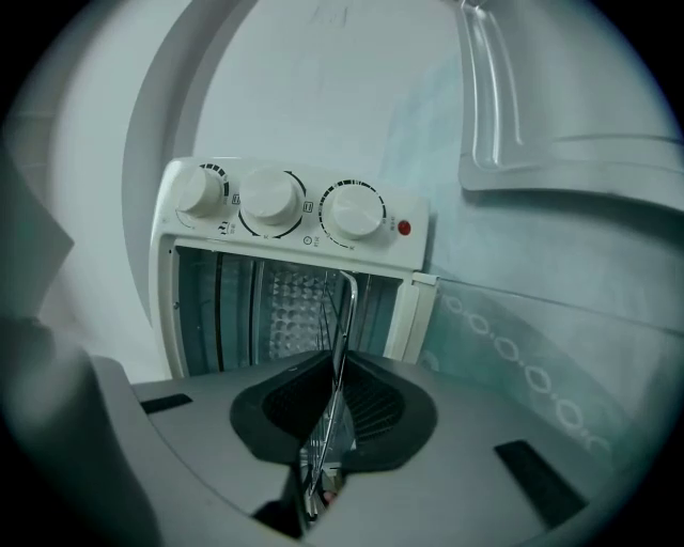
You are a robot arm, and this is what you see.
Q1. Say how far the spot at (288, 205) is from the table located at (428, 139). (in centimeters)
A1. 22.3cm

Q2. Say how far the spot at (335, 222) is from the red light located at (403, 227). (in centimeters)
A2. 5.8cm

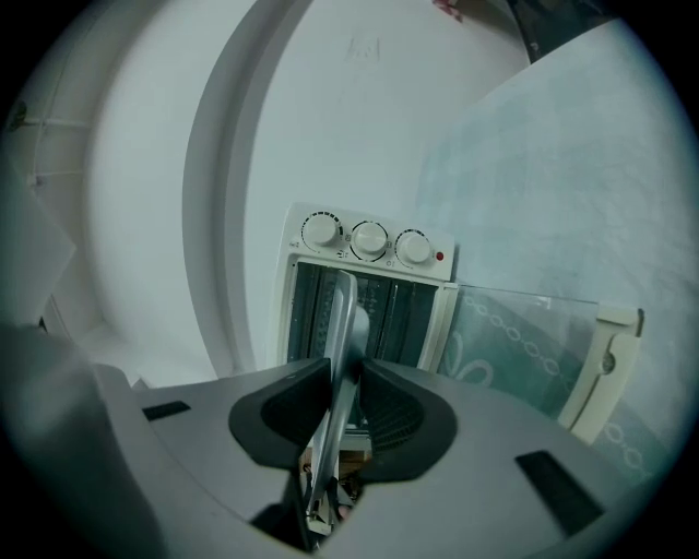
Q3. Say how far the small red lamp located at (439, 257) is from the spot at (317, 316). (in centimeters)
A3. 19.5cm

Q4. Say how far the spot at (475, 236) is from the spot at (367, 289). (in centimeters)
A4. 18.3cm

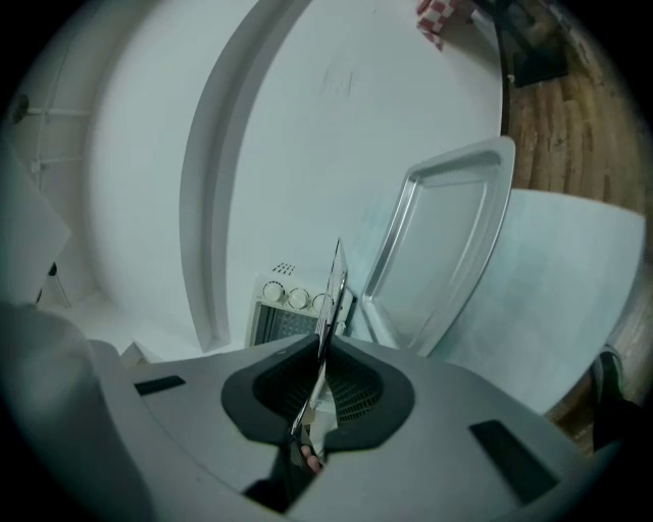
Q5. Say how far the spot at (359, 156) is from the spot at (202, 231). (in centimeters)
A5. 77.9cm

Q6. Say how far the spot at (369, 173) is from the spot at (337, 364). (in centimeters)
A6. 63.5cm

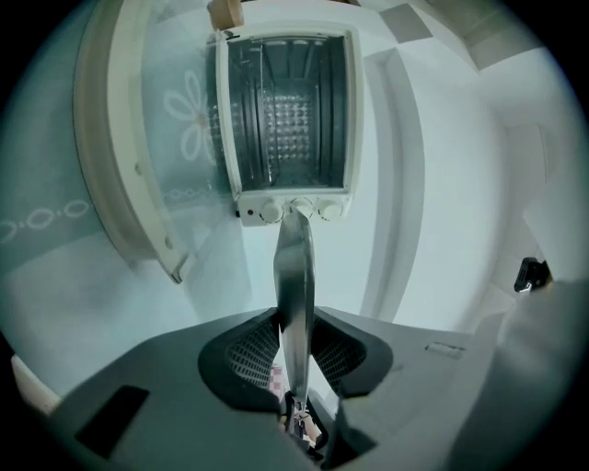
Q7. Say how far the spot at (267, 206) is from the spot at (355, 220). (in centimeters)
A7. 54.7cm

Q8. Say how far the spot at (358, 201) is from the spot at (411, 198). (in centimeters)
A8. 27.0cm

